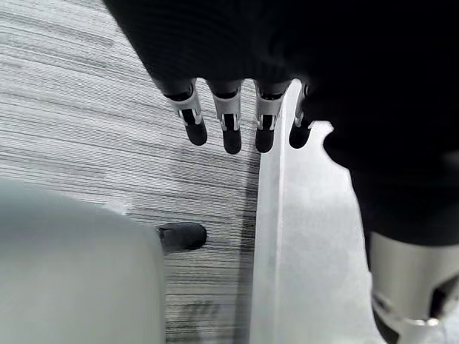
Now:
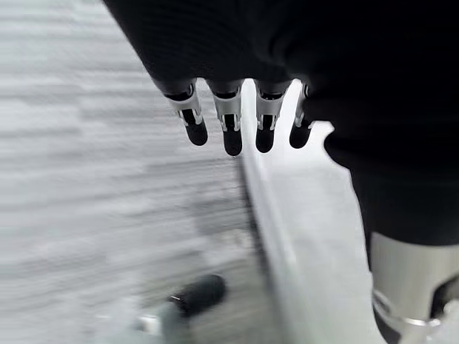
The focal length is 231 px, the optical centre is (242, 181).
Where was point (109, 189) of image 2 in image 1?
[123, 111]
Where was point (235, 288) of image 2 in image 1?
[215, 240]
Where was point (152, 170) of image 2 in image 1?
[169, 106]
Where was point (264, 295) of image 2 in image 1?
[239, 255]
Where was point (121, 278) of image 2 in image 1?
[113, 197]
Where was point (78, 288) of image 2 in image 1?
[70, 192]
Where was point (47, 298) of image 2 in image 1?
[40, 192]
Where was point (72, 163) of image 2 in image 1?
[94, 72]
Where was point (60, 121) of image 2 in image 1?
[92, 26]
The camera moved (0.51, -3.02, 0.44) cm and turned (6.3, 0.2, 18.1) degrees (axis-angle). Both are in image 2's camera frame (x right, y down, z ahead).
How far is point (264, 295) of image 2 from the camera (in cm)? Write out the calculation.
Match in image 1: (239, 255)
Lens distortion: small
Corrected for the turn = (239, 255) rotated by (-6.3, -0.2, -18.1) degrees = (266, 281)
Parallax in y = 281 − 295 = -14 px
Pixels from centre = 281 − 181 = 100 px
Depth = (focal length × move down − pixels from centre × move ahead) / parallax = (231 × (-3.02) − 100 × 0.44) / (-14) = (-697.62 − 44) / (-14) = -741.62 / (-14) = 53.0 cm
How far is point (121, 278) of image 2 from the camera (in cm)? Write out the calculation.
Match in image 1: (113, 197)
Lens distortion: small
Corrected for the turn = (113, 197) rotated by (-6.3, -0.2, -18.1) degrees = (125, 263)
Parallax in y = 263 − 278 = -15 px
Pixels from centre = 263 − 181 = 82 px
Depth = (focal length × move down − pixels from centre × move ahead) / parallax = (231 × (-3.02) − 82 × 0.44) / (-15) = (-697.62 − 36.08) / (-15) = -733.7 / (-15) = 48.9 cm
